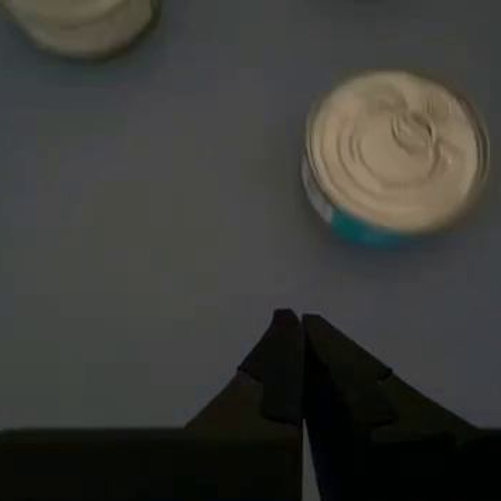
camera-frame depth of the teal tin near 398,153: 8.5in.
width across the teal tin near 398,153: 3.4in.
